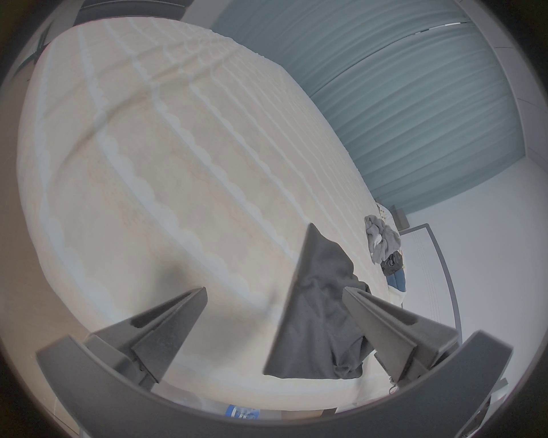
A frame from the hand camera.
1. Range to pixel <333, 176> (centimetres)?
It's about 45.9cm away.
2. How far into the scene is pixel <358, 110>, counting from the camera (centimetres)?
It's 108.6cm away.
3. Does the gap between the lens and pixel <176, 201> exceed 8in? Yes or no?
no
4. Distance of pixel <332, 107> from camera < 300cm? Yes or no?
yes
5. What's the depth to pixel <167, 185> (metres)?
It's about 0.114m away.
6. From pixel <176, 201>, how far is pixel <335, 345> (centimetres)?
Around 28.0cm.
